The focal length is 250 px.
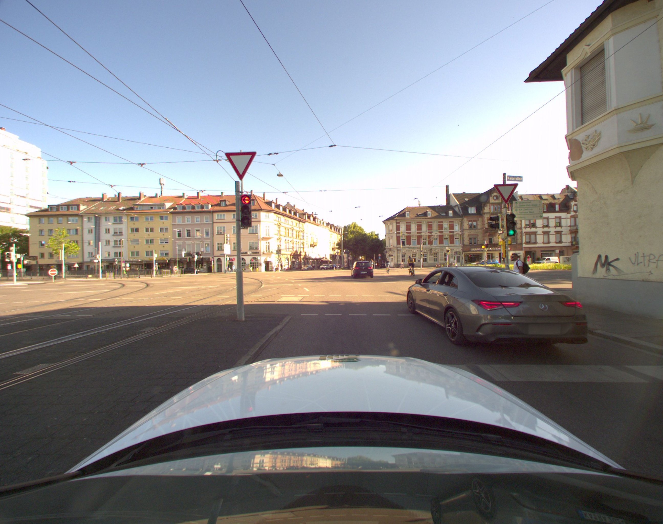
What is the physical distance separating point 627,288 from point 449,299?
5366 mm

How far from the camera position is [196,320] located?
6.27m

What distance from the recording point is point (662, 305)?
5.56 meters

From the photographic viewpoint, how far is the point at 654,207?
5.71 m

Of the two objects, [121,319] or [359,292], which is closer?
[121,319]

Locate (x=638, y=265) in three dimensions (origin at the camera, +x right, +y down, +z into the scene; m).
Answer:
(7.37, 0.11, 6.05)

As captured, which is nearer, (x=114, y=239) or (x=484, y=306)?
(x=484, y=306)

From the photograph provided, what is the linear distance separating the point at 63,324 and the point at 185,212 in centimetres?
6052

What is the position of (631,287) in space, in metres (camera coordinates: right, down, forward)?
(7.31, 0.65, 6.14)

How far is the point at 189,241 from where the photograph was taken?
58293 millimetres

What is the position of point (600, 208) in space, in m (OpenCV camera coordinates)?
(7.35, -1.43, 6.90)

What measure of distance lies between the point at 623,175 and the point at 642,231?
1.46 metres

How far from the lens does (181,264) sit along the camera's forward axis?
59.6m

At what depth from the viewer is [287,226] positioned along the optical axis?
6688 centimetres

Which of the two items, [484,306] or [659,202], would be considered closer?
[484,306]

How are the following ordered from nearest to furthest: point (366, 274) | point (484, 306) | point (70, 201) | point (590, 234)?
1. point (484, 306)
2. point (590, 234)
3. point (366, 274)
4. point (70, 201)

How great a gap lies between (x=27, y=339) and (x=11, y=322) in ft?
9.98

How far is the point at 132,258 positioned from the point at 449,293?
7345 centimetres

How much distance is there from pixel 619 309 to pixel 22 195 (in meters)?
128

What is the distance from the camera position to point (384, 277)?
21.7 m

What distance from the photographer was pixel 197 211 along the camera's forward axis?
190 feet

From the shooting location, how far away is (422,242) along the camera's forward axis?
5742 cm

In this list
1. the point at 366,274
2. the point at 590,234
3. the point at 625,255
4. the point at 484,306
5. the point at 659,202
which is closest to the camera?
the point at 484,306
